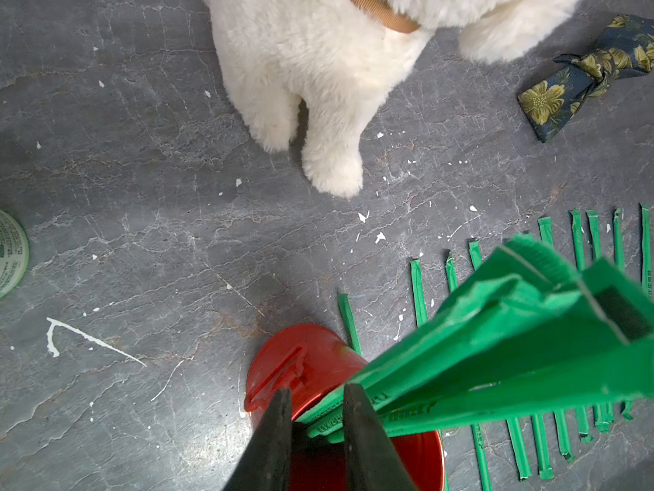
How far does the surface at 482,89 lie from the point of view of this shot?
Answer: about 316 millimeters
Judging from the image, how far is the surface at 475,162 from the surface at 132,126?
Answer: about 313 millimeters
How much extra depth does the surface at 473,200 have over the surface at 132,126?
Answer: about 97 millimeters
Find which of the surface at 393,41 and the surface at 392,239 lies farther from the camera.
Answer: the surface at 392,239
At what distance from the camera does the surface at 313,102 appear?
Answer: about 185 millimeters
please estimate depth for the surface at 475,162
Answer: about 309 millimeters
